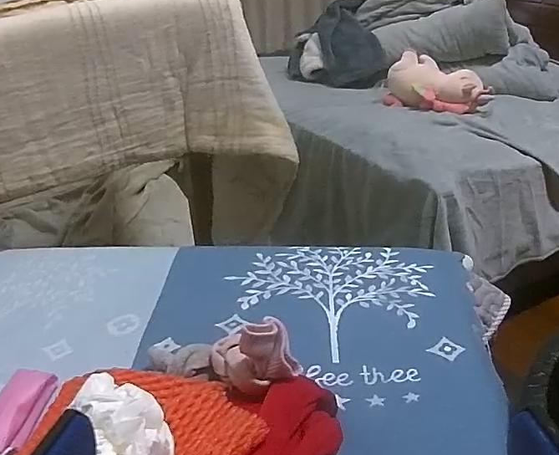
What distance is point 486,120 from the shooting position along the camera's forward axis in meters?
1.254

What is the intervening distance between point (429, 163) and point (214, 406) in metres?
0.829

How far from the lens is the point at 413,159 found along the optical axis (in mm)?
1031

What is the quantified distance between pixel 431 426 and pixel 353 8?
1.913 metres

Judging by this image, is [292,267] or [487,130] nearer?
[292,267]

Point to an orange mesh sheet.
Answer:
(206, 437)

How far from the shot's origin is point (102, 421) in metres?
0.246

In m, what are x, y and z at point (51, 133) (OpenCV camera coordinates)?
(-0.355, -0.150, 0.735)

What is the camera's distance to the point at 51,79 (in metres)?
0.706

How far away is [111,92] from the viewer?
0.755m

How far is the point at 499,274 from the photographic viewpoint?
1105mm

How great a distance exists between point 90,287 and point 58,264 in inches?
3.15

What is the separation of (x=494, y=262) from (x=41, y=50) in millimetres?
994

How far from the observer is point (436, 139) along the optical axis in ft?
3.576

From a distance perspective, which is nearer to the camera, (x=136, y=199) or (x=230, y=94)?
(x=230, y=94)

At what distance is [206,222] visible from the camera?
959 mm

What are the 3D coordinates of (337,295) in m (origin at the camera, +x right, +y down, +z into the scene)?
(0.057, 0.067, 0.503)

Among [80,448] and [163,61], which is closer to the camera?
[80,448]
